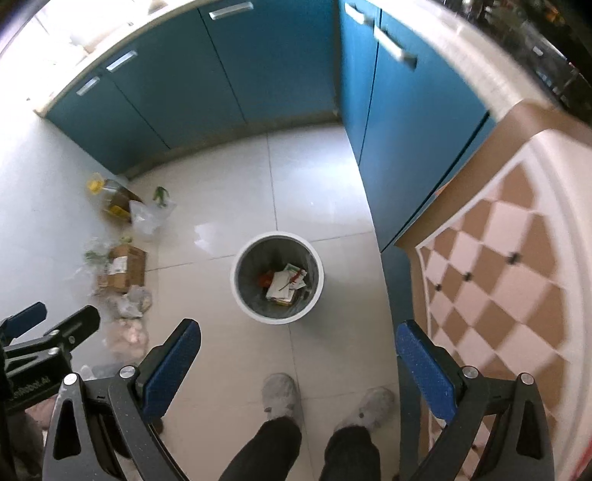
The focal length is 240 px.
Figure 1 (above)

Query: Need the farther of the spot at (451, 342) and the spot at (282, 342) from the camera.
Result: The spot at (282, 342).
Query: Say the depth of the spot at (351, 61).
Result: 54.9 centimetres.
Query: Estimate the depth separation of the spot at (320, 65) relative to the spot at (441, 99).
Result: 47.0 centimetres.
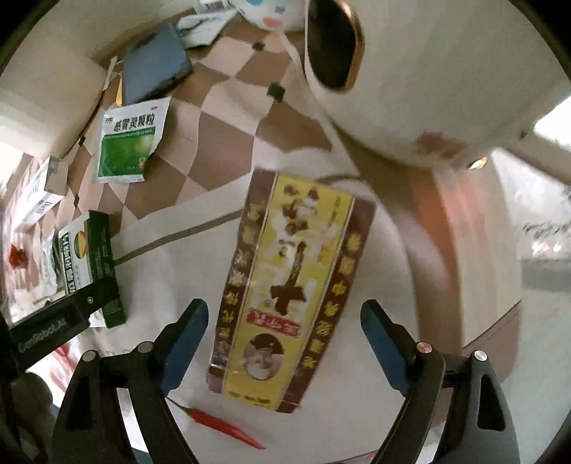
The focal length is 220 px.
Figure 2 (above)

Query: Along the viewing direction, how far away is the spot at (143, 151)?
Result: 13.0 centimetres.
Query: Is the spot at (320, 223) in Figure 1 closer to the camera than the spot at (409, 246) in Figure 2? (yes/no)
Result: No.
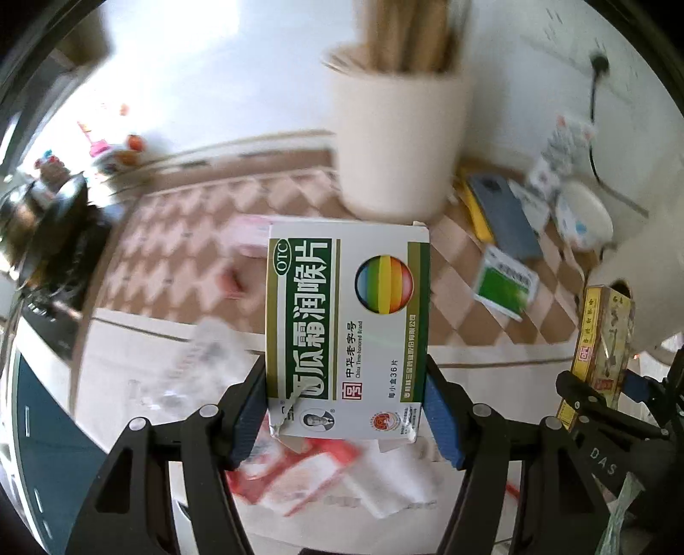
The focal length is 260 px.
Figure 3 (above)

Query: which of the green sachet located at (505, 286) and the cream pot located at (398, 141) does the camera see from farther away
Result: The green sachet.
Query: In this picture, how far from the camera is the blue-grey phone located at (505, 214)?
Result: 28.9 centimetres.
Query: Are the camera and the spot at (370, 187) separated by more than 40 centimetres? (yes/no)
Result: No.
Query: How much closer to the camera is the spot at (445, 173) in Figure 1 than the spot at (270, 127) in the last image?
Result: 9.0 centimetres.
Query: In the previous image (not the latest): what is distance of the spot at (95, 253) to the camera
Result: 12.3 centimetres.
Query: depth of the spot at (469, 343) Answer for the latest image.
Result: 23.9 centimetres.
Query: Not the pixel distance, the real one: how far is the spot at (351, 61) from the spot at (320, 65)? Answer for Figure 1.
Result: 19.8 centimetres.
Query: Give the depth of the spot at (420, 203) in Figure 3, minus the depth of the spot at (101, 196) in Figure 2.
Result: 14.8 centimetres.
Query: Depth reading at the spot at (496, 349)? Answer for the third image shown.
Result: 23.2 centimetres.
